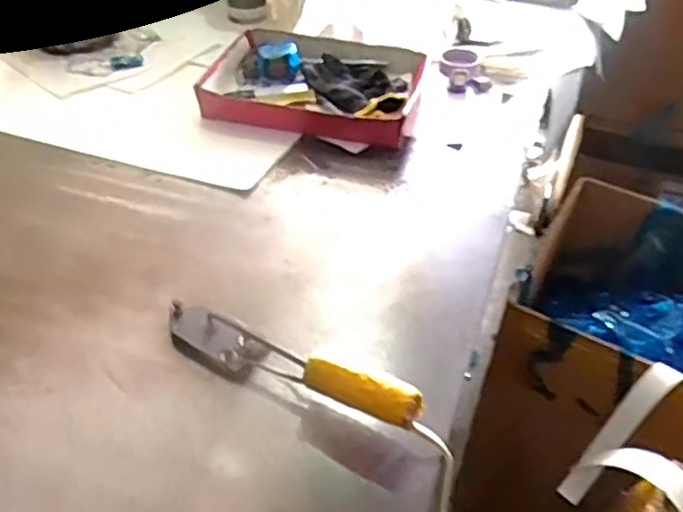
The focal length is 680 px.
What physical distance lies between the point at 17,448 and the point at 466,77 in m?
0.806

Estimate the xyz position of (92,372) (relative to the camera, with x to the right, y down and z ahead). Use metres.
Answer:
(-0.231, 0.108, 0.625)

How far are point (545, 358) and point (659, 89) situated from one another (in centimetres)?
100.4

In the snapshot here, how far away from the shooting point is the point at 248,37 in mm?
1094

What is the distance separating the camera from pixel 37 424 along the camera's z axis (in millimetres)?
582

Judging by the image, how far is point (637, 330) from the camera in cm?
118.5

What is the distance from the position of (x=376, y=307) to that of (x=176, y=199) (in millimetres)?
304

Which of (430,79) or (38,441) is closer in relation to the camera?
(38,441)

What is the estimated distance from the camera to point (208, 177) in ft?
2.858

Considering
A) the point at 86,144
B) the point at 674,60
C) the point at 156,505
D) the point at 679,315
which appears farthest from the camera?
the point at 674,60

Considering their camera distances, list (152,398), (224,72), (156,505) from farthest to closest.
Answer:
1. (224,72)
2. (152,398)
3. (156,505)

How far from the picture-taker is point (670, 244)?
4.027ft

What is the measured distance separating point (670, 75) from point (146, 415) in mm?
1558

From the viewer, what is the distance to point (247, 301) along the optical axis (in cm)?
71.3

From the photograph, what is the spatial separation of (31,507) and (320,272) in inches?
13.92

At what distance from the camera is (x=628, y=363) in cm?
94.9

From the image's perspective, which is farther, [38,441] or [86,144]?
[86,144]

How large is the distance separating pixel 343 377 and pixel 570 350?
54.8cm

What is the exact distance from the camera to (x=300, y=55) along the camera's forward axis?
3.522 feet

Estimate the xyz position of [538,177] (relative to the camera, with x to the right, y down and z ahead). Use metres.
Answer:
(0.630, -0.250, 2.163)

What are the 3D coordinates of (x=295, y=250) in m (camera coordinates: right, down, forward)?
(-0.052, -0.007, 0.769)

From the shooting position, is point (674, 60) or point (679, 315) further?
point (674, 60)

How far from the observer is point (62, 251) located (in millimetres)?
755
